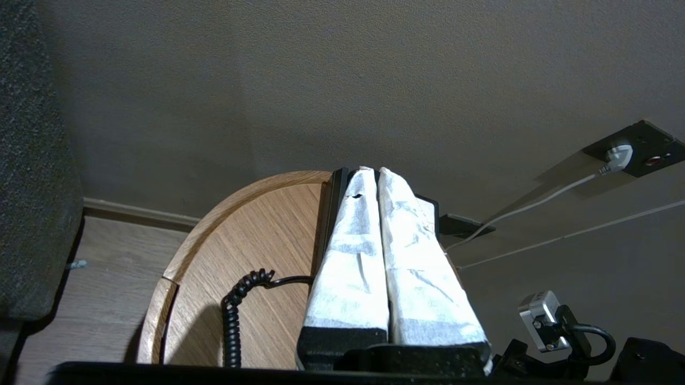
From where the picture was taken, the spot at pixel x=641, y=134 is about 49.3cm away.
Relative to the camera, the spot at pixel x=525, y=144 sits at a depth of 53.7cm.
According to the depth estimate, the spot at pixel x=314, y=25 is 34.8cm from the camera.
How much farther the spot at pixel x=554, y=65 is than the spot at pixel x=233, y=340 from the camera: 7.2cm.
